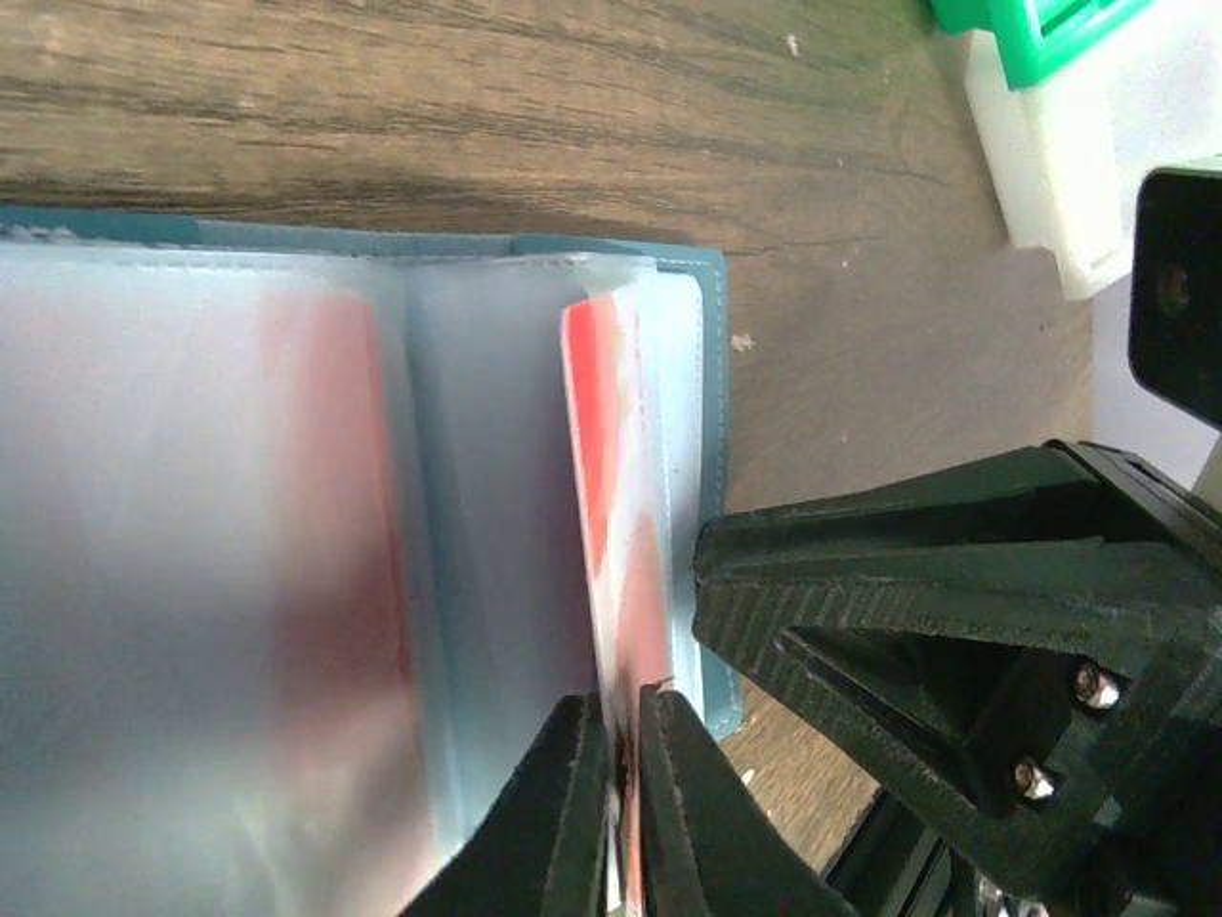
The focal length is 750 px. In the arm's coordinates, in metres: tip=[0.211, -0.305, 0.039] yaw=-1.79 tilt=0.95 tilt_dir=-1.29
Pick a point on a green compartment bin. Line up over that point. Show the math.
Green compartment bin: pixel (1041, 37)
Where the gripper would land: (473, 689)
Gap right in the picture: about 0.190 m
Gap up in the picture: about 0.160 m
Picture right, in the arm's axes = (cos(yaw), sin(yaw)) = (cos(-1.79), sin(-1.79)) = (-0.217, -0.976)
Picture up, in the arm's axes = (-sin(yaw), cos(yaw)) = (0.976, -0.217)
Move = gap right * picture right + gap up * picture up = 0.190 * (-0.217, -0.976) + 0.160 * (0.976, -0.217) = (0.115, -0.220) m
Goal = tip + move = (0.211, -0.305) + (0.115, -0.220) = (0.326, -0.525) m
Length of the move = sqrt(0.115^2 + (-0.220)^2) = 0.248 m
Lined up to begin with (within 0.02 m)? 0.248 >= 0.02, so no
